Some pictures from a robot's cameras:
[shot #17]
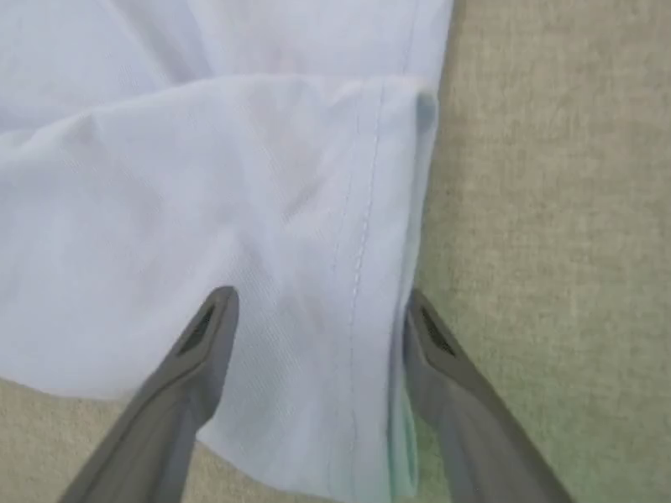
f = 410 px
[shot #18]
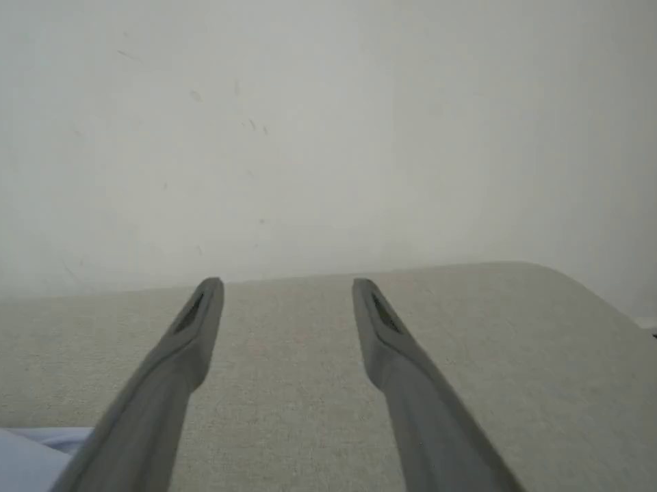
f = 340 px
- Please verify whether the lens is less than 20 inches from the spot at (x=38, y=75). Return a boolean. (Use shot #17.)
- True
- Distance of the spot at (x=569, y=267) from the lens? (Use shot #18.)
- Its depth is about 28.8 inches.
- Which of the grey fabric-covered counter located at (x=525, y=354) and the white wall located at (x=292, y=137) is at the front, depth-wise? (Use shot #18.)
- Pretty sure it's the grey fabric-covered counter.
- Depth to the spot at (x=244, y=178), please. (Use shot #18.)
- Around 21.9 inches.
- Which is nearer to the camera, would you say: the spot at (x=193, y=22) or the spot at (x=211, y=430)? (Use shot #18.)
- The spot at (x=211, y=430) is the nearer one.
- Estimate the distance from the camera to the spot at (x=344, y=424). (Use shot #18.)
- Roughly 10.5 inches.
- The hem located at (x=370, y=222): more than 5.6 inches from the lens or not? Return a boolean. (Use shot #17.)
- False
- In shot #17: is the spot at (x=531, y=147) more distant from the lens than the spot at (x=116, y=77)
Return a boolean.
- False
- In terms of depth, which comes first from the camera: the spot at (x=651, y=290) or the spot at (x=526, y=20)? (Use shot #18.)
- The spot at (x=526, y=20) sits closer.
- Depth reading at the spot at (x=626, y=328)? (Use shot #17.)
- Somewhere near 4.0 inches.
